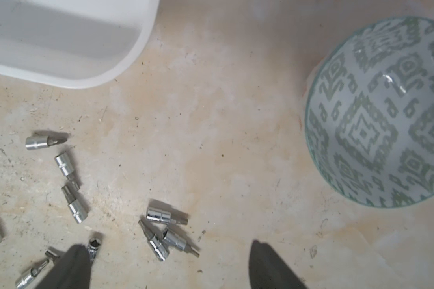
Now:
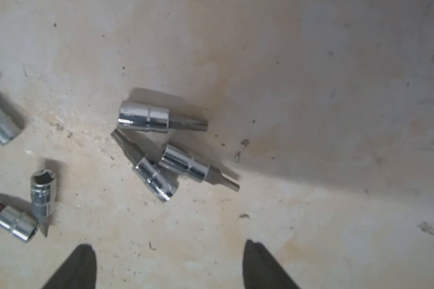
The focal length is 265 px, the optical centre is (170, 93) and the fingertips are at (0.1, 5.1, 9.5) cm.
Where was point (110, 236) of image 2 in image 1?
[123, 281]
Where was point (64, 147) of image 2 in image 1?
[108, 226]
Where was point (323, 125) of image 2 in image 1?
[239, 227]
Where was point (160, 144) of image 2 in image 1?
[161, 229]
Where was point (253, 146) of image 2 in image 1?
[207, 234]
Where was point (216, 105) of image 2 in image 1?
[192, 212]
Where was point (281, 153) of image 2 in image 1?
[220, 238]
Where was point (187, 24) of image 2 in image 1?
[183, 175]
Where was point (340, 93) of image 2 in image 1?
[246, 213]
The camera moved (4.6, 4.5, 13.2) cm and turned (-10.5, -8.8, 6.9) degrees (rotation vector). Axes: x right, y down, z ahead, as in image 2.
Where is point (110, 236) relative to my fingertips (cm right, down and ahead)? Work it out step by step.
Match in image 1: (123, 281)
Lens distortion: small
Without the rotation = (123, 281) rotated by (10.5, 8.8, -6.9) degrees = (184, 216)
Shift in x = 184 - 110 = 74 px
Pixels from centre = 184 - 170 = 14 px
Depth = (focal length * move right - pixels from centre * move ahead) / shift = (265 * 4.6 - 14 * 13.2) / 74 = (1219 - 184.8) / 74 = 1034.2 / 74 = 14.0 cm
Right of the camera ~ -3.2 cm
Down from the camera ~ 7.0 cm
From the fingertips = (right, down, depth) - fingertips = (-3.2, 7.0, 14.0) - (0.1, 5.1, 9.5) = (-3.3, 1.9, 4.5) cm
Between the fingers? no
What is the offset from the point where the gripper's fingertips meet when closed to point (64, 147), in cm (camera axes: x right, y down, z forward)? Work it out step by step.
Match in image 1: (108, 226)
Lens distortion: small
Without the rotation = (108, 226) rotated by (10.5, 8.8, -6.9) degrees = (165, 171)
Shift in x = 165 - 64 = 101 px
Pixels from centre = 165 - 170 = -5 px
Depth = (focal length * move right - pixels from centre * move ahead) / shift = (265 * 4.6 - (-5) * 13.2) / 101 = (1219 - (-66)) / 101 = 1285 / 101 = 12.7 cm
Right of the camera ~ -5.1 cm
Down from the camera ~ 2.4 cm
From the fingertips = (right, down, depth) - fingertips = (-5.1, 2.4, 12.7) - (0.1, 5.1, 9.5) = (-5.2, -2.7, 3.2) cm
Between the fingers? no
